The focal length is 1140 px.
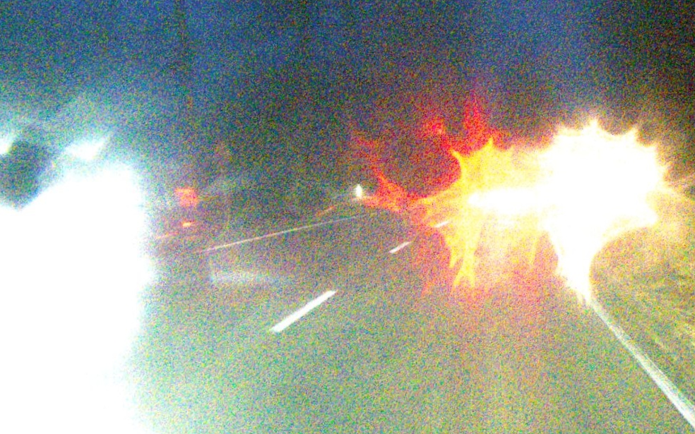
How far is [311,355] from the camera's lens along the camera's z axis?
9777 mm

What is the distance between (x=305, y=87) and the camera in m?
54.5

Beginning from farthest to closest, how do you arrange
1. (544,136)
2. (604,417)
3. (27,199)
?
(544,136) > (27,199) > (604,417)

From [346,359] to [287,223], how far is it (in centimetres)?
2327

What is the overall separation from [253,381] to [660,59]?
3679 centimetres

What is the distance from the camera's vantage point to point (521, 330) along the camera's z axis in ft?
37.0

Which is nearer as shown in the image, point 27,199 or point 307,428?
point 307,428

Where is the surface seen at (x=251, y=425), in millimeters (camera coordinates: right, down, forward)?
(-569, 1190, 6996)

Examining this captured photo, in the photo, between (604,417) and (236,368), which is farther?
(236,368)

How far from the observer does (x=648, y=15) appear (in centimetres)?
3644

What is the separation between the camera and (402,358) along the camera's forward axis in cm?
950

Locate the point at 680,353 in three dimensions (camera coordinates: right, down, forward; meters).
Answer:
(2.84, 1.13, 9.57)

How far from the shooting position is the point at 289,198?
5489 cm

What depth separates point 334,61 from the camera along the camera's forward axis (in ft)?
193

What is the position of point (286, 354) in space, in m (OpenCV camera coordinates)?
(-0.51, 1.12, 9.95)

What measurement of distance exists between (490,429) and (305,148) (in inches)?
1887

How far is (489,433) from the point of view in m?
7.10

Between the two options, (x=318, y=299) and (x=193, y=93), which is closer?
(x=318, y=299)

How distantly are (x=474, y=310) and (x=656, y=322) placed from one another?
2.17 m

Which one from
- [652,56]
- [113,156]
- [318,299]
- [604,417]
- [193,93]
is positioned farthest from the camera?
[652,56]

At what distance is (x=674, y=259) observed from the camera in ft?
59.5

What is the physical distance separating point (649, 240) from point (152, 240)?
13.0 meters

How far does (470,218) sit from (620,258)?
9.80m
